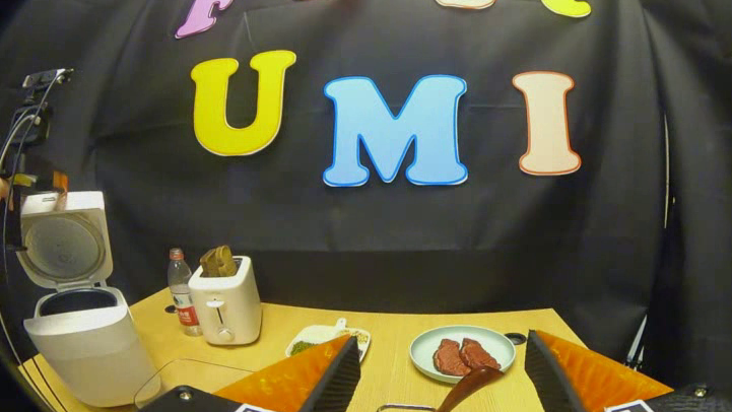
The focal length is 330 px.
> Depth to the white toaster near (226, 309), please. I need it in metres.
Its depth is about 0.583 metres.
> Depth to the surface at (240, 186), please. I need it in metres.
Its depth is about 0.822 metres.
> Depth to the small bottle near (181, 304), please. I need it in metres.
Its depth is about 0.603 metres.
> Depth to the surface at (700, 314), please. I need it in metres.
Its depth is about 0.384 metres.
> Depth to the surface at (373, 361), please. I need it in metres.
Its depth is about 0.546 metres.
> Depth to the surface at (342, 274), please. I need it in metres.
Its depth is about 0.785 metres.
